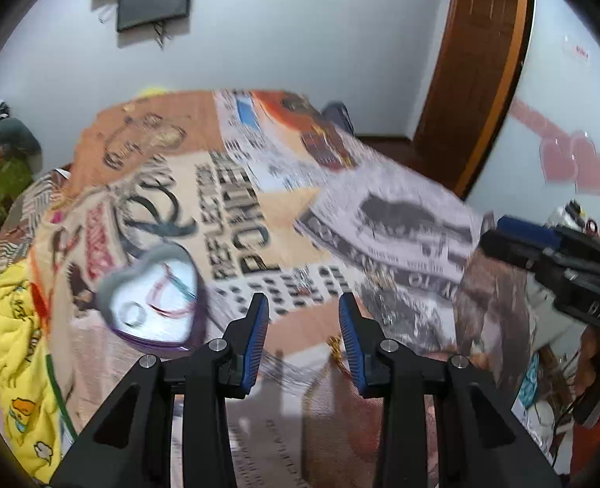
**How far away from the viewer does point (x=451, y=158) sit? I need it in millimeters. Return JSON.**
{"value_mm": 1593}

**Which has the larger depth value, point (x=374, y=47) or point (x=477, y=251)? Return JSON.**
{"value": "point (x=374, y=47)"}

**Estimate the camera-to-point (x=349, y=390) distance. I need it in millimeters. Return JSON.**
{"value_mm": 165}

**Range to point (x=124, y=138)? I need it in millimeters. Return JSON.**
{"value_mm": 440}

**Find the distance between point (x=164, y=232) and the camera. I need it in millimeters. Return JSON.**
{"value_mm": 238}

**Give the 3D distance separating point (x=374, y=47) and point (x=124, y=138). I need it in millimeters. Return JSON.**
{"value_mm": 1685}

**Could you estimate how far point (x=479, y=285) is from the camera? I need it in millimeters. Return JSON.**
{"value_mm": 212}

